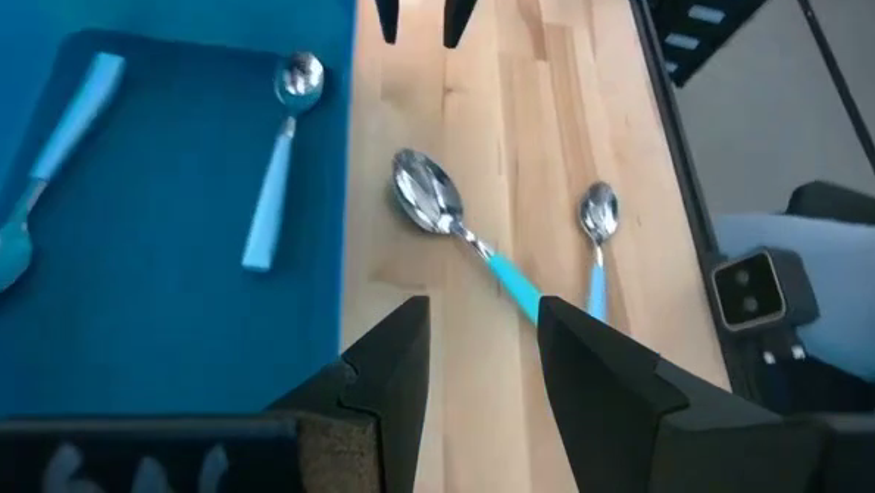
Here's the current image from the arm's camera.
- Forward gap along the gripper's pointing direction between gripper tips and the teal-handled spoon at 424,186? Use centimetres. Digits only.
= 18.7
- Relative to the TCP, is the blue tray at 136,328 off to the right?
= no
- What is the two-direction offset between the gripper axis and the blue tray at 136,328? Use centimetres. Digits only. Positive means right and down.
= (-16.1, 6.8)
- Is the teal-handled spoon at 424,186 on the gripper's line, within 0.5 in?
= no
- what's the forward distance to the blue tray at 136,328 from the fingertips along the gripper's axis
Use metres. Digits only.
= 0.104
